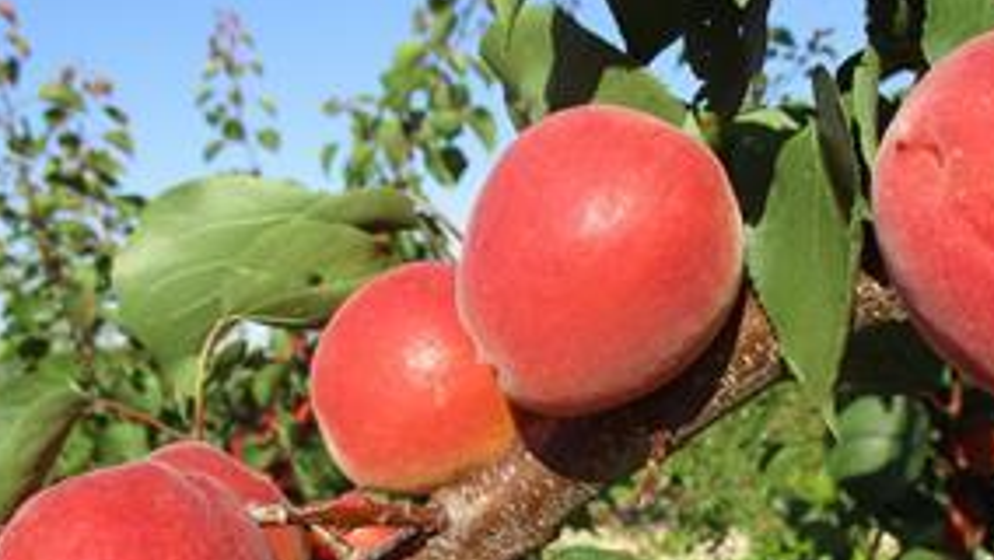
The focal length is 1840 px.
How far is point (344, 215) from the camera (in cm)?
34.3
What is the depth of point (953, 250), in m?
0.240
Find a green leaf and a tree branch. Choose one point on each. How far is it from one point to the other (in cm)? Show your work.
Green leaf: pixel (246, 260), depth ~ 34.1 cm
Tree branch: pixel (544, 495), depth ~ 30.1 cm
Offset across the image ~ 7.0 cm
Depth offset = 34.1 - 30.1 = 4.0 cm
Straight-line distance = sqrt(offset across the image**2 + depth offset**2) = sqrt(7.0**2 + 4.0**2) = 8.1 cm
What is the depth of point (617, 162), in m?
0.277
